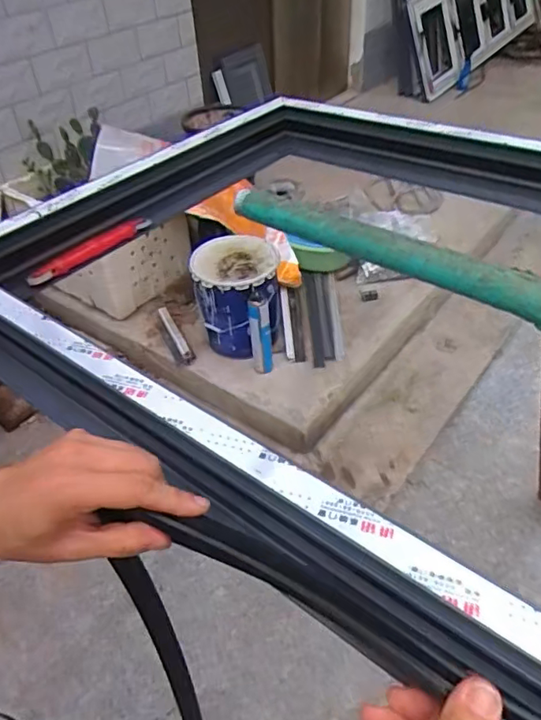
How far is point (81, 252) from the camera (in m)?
0.728
